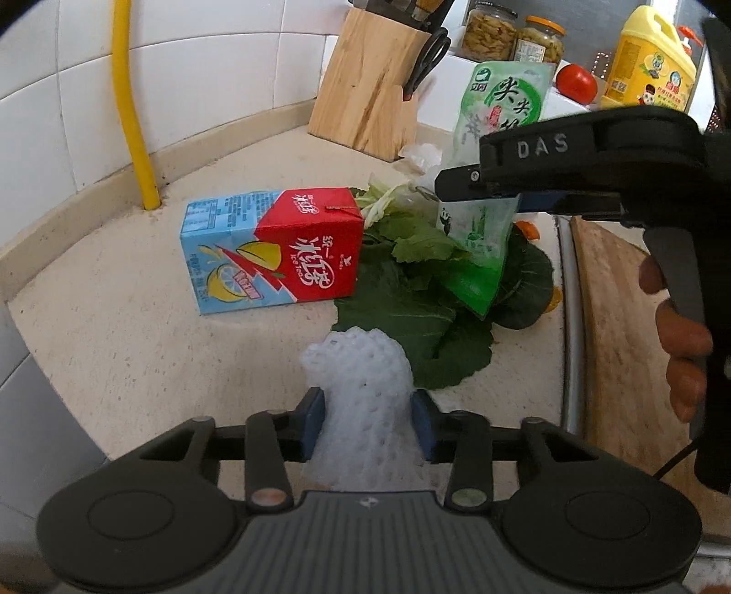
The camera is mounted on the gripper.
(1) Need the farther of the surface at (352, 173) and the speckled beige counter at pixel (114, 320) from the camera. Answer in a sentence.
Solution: Seen from the camera, of the surface at (352, 173) and the speckled beige counter at pixel (114, 320) the further one is the surface at (352, 173).
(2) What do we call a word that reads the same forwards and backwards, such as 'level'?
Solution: A palindrome
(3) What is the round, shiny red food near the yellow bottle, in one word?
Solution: Tomato
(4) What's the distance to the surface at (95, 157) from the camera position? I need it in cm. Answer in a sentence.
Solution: The distance from the camera to the surface at (95, 157) is 22.1 centimeters.
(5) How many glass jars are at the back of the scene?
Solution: There are two glass jars.
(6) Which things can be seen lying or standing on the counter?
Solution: Drink carton, leafy greens, green-and-white packet, knife block, white bumpy object
